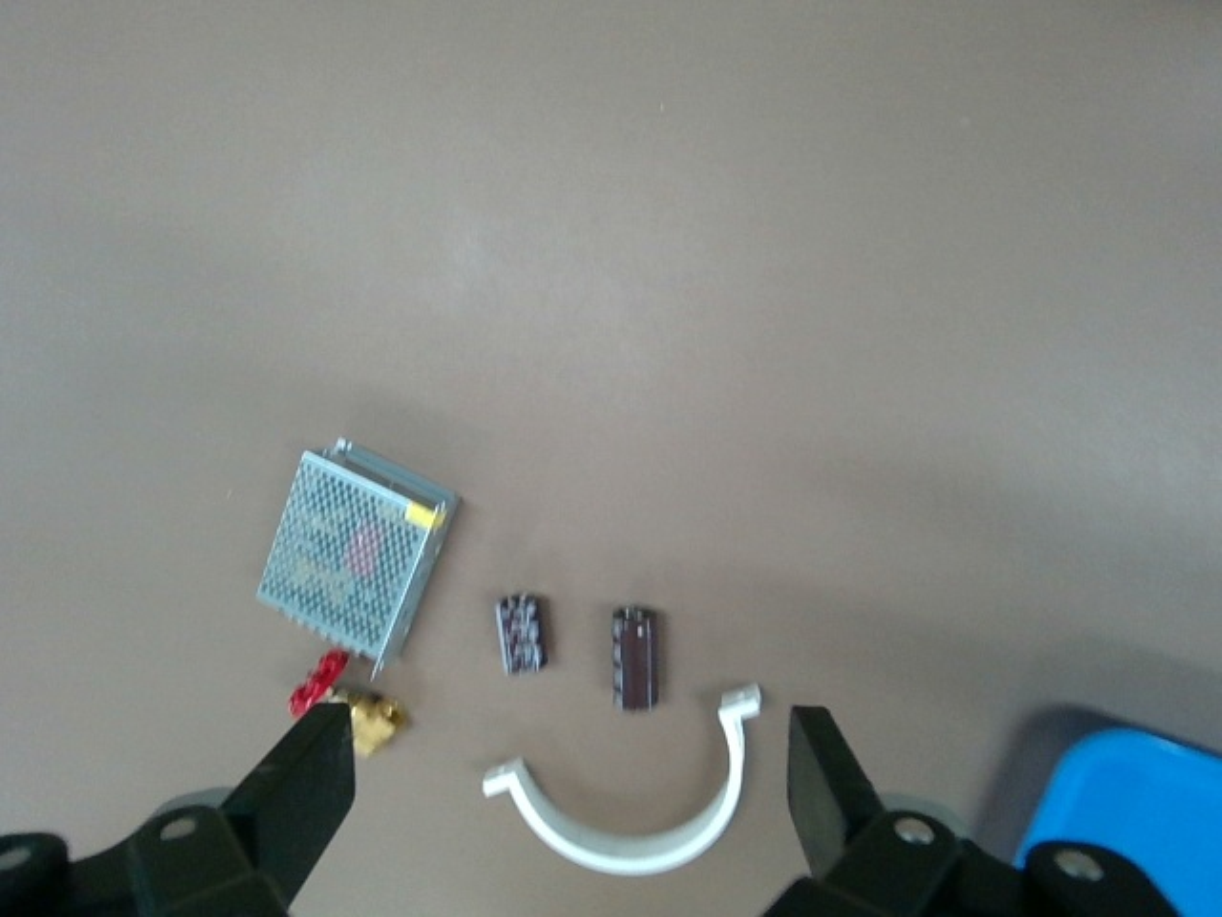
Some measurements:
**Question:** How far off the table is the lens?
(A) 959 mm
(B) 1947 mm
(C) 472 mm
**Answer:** (C)

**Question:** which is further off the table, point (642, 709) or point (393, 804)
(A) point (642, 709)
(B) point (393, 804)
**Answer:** (A)

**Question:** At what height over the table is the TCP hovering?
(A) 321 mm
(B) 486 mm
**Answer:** (A)

